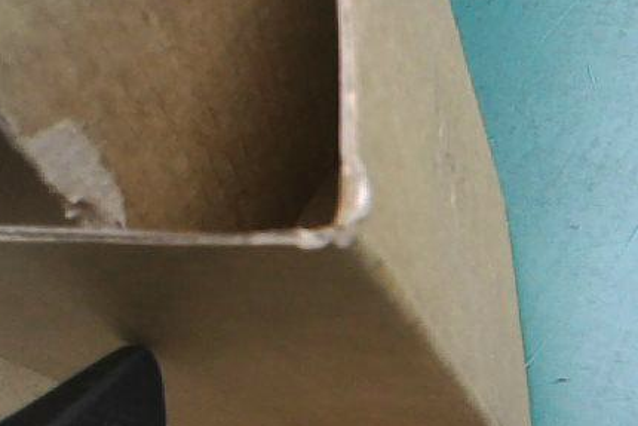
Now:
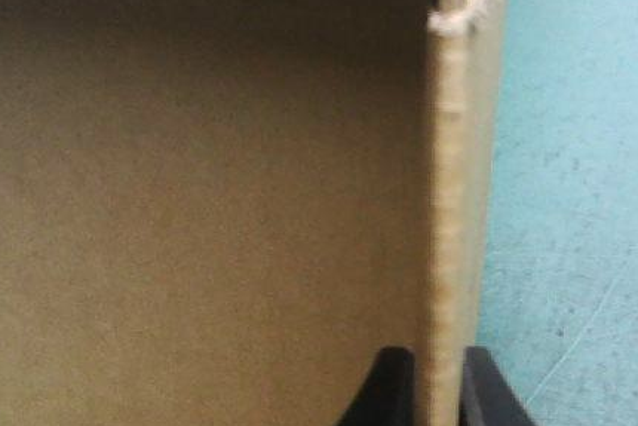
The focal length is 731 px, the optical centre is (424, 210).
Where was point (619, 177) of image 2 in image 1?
out of view
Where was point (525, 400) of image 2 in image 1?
[564, 11]
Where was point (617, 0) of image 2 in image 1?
out of view
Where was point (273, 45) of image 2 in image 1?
out of view
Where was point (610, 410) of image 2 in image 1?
[633, 11]
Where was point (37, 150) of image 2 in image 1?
out of view
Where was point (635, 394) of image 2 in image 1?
out of view
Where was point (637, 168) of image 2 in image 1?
out of view
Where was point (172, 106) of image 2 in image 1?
out of view
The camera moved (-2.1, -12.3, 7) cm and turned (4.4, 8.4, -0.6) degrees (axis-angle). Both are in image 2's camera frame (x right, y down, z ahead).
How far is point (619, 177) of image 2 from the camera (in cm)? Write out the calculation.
Same point in image 1: out of view, so can't triangulate
Estimated depth ≈ 28.5 cm
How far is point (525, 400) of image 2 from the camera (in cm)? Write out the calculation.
Same point in image 1: (564, 11)
Lens distortion: small
Without the rotation = (564, 11) rotated by (-4.4, -8.4, 0.6) degrees = (455, 74)
Shift in y = 74 − 400 = -326 px
Pixels from centre = 74 − 210 = -136 px
Depth = (focal length × move down − pixels from centre × move ahead) ÷ shift = (731 × (-12.3) − (-136) × 7) ÷ (-326) = (-8991.3 − (-952)) ÷ (-326) = -8039.3 ÷ (-326) = 24.7 cm
